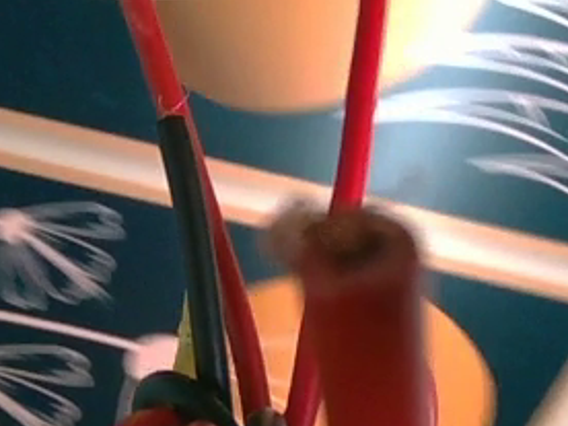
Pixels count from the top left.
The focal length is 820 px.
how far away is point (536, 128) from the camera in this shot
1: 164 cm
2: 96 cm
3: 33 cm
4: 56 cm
4
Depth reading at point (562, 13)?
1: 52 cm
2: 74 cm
1
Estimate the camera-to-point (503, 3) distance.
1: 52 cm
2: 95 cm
1
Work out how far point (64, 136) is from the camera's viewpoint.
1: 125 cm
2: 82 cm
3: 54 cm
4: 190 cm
3
